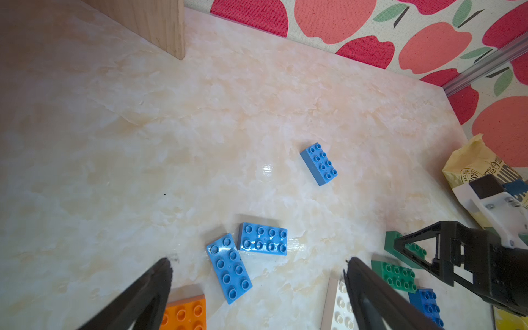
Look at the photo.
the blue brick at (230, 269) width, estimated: 1.2 inches
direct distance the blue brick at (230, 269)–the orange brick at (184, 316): 2.3 inches
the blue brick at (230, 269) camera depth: 8.5 inches
